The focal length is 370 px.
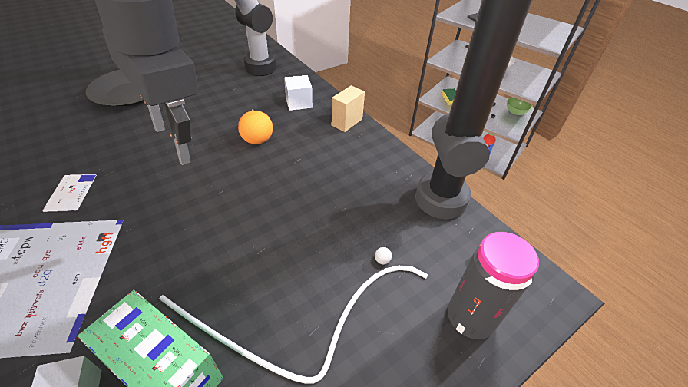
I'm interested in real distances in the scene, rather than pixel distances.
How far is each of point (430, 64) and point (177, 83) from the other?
4.692 feet

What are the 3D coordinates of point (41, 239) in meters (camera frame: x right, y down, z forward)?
(-0.458, 0.069, 0.566)

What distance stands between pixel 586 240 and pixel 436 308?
1.303m

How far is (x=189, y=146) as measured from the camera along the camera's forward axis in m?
0.731

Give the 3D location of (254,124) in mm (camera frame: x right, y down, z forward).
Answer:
(-167, -128, 699)

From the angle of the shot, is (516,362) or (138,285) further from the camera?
(138,285)

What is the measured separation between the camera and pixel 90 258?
54.6 cm

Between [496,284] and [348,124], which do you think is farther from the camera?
[348,124]

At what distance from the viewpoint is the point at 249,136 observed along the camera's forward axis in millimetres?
706

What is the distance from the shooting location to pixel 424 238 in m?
0.595

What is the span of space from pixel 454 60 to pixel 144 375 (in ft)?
5.477

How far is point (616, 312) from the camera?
1289 millimetres

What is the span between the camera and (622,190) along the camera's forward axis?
1.715 meters

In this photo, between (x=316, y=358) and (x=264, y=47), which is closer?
(x=316, y=358)

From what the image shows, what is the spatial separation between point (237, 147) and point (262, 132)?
0.216 ft

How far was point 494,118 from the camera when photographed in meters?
1.712

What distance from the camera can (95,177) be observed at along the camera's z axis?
2.169ft

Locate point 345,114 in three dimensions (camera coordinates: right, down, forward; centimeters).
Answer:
(0.2, -15.9, 74.9)

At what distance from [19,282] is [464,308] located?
1.956 feet

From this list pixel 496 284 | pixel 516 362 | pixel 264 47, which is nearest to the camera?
pixel 496 284

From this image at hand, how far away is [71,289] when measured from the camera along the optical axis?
511 millimetres

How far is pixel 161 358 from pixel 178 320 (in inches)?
4.33

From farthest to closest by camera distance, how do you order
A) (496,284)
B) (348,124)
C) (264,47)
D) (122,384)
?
(264,47) → (348,124) → (122,384) → (496,284)
